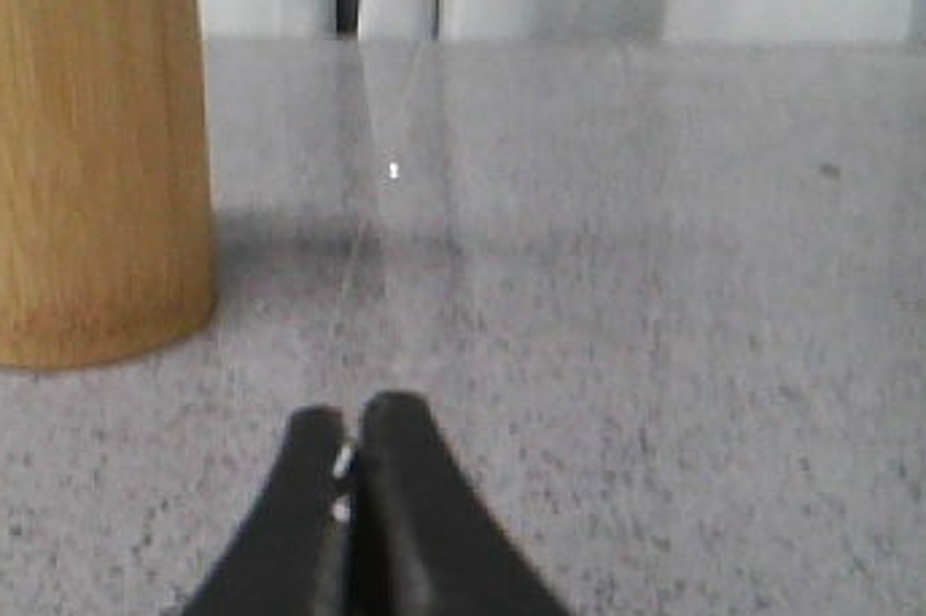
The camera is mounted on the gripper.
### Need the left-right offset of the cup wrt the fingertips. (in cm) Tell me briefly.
Close to 7.7 centimeters left.

